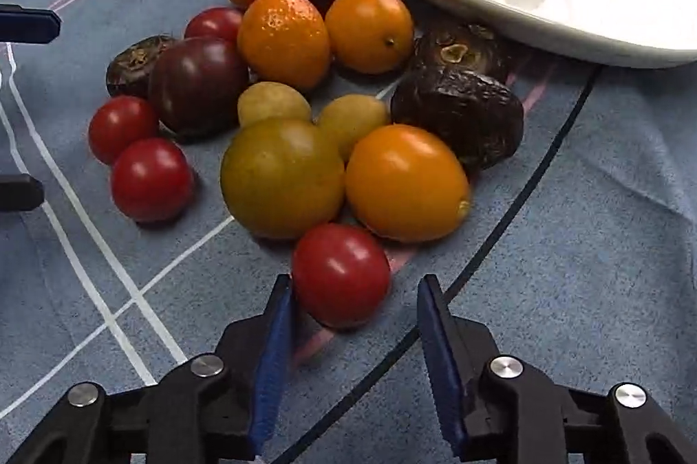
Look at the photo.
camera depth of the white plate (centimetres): 19.8
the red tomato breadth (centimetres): 2.7
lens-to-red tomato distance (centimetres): 11.0
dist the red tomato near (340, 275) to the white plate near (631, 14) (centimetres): 22.4
